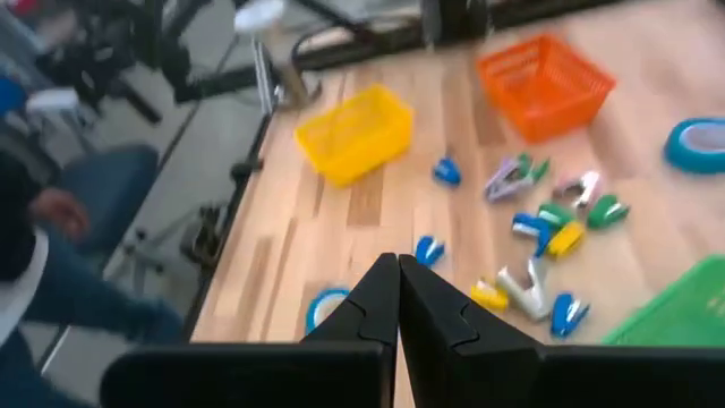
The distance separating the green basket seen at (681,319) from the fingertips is 0.329 m.
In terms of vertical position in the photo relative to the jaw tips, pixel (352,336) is further down.
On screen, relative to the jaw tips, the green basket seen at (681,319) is lower.
